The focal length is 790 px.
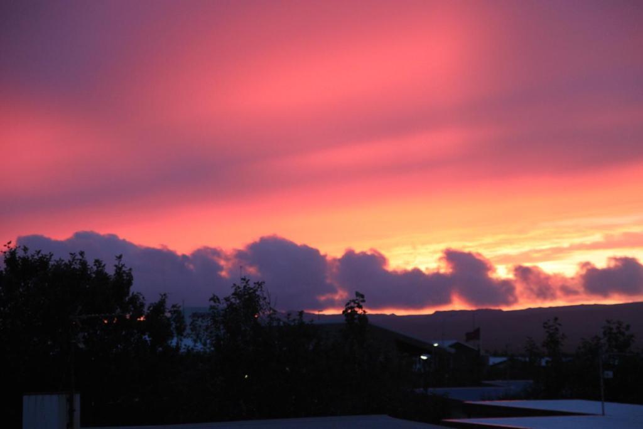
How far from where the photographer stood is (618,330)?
42.1 meters

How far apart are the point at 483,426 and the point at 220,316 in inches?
425

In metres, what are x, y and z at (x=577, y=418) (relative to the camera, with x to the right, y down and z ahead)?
(7.57, 6.04, 23.25)

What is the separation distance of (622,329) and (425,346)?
11.6 m

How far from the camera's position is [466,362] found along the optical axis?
5469 centimetres

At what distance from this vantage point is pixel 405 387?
30.8 meters

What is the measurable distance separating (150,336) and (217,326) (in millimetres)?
2435

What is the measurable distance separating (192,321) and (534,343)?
28.1 meters

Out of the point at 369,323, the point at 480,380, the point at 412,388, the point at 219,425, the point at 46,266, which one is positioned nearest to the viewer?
the point at 219,425

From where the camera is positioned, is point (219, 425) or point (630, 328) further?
point (630, 328)

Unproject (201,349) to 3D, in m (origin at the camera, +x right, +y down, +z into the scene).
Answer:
(-4.43, 5.01, 29.12)

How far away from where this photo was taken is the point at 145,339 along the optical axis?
2703 centimetres

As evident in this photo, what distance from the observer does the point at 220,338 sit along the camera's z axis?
27.8 metres

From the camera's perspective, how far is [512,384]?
46.7 meters

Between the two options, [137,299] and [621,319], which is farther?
[621,319]

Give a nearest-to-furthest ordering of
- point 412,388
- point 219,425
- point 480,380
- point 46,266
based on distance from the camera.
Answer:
point 219,425, point 46,266, point 412,388, point 480,380

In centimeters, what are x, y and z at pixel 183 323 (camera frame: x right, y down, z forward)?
(-496, 389, 2816)

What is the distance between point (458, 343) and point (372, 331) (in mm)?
26606

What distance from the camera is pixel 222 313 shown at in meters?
28.3

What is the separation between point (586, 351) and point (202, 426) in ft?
88.3

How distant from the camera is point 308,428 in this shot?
62.4 feet

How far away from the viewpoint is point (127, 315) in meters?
27.1
